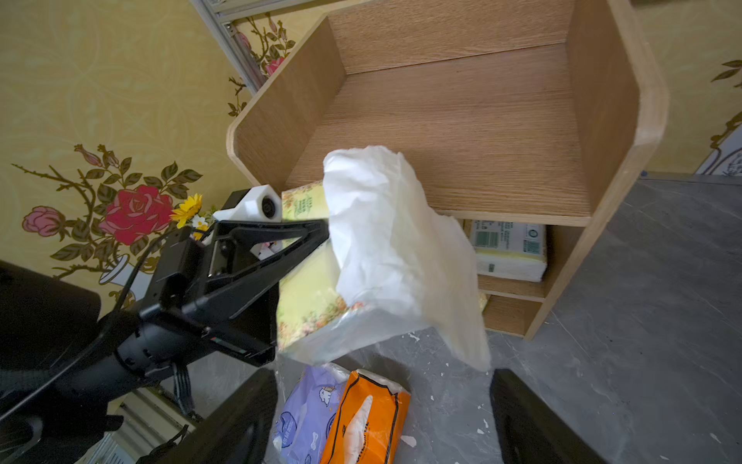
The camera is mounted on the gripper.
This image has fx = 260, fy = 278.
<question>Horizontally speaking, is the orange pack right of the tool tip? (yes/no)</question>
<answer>no</answer>
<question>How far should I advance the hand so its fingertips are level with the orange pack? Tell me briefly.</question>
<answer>Something like 0.171 metres.</answer>
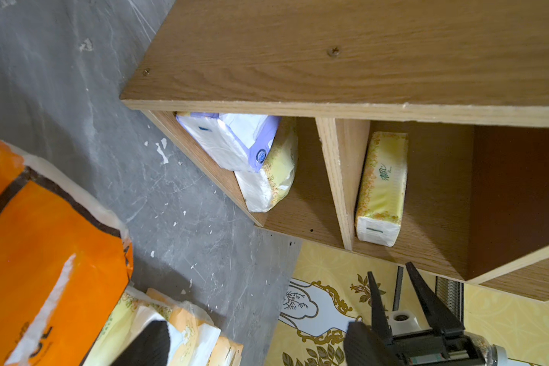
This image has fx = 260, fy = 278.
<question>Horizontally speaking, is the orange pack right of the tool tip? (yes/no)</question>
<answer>no</answer>
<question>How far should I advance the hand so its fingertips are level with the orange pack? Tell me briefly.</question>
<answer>Something like 0.016 metres.</answer>
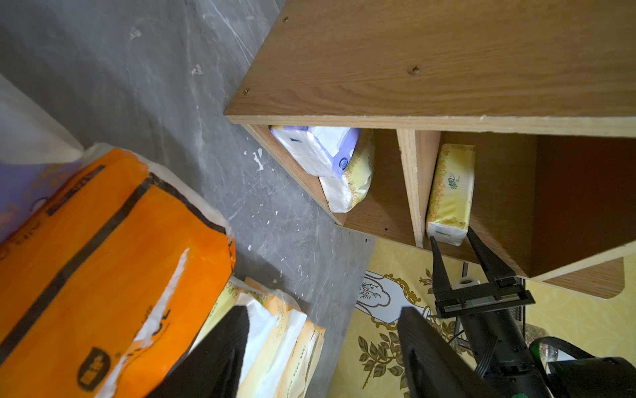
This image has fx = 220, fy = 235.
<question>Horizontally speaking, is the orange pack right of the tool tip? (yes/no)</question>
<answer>no</answer>
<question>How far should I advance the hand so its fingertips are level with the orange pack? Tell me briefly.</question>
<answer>Something like 0.010 metres.</answer>
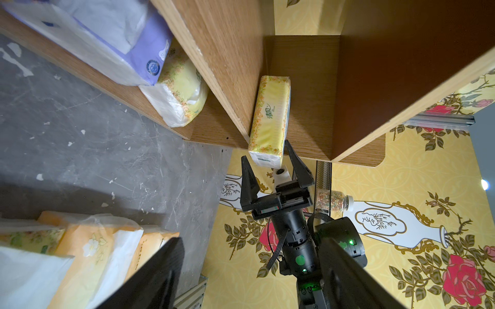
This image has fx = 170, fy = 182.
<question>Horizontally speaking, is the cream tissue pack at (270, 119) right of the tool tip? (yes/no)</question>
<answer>yes</answer>
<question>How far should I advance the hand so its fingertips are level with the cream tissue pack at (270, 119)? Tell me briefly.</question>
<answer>Something like 0.190 metres.</answer>
